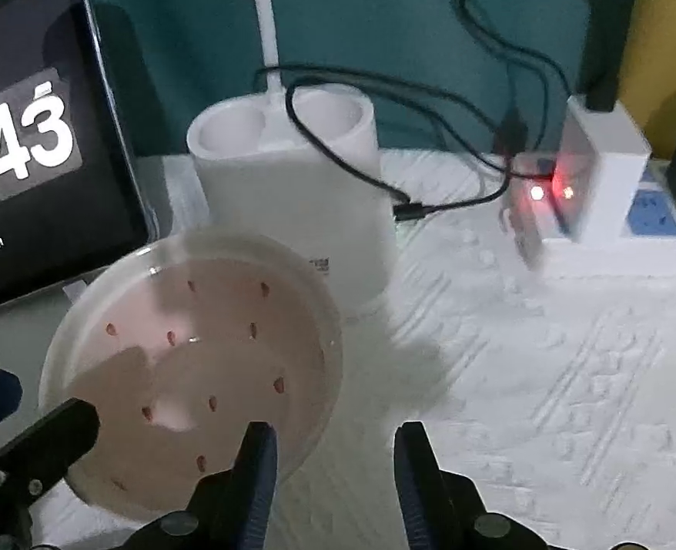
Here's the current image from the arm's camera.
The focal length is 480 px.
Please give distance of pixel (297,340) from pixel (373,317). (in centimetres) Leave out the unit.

4.7

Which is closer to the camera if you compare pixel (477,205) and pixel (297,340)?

pixel (297,340)

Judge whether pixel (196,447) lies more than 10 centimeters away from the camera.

Yes.

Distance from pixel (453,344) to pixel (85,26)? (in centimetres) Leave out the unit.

24.7

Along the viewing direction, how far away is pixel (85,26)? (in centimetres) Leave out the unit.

19.8

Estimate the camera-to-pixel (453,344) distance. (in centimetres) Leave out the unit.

21.4

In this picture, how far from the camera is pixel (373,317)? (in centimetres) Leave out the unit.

22.8

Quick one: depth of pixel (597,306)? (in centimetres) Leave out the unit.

21.6

